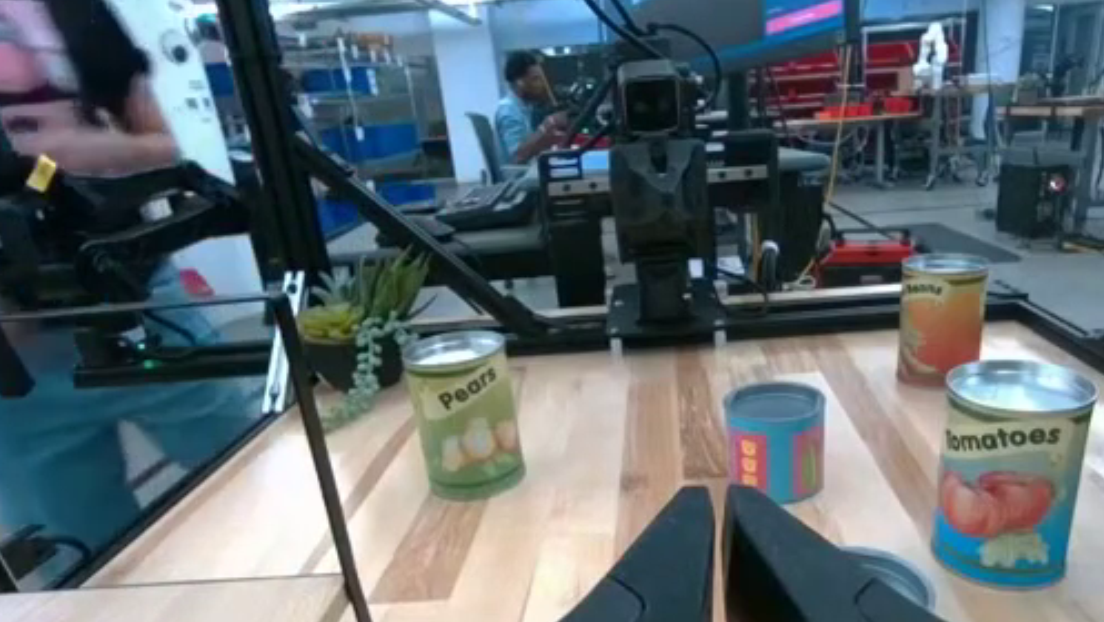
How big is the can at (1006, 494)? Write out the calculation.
Physical span: about 11.5 cm
Opposite edges: (993, 585), (1025, 363)
Apparent span = sqrt((1025 - 993)^2 + (585 - 363)^2) = 224 px
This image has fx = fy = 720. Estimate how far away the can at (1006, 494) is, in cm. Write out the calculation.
Depth = focal length * physical span / apparent span = 720 * 11.5 / 224 = 37.0 cm
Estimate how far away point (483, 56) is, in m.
4.355
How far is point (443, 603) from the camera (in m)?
0.380
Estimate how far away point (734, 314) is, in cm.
78.0
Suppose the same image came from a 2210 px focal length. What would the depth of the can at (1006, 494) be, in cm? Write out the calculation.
Depth = focal length * physical span / apparent span = 2210 * 11.5 / 224 = 113.5 cm
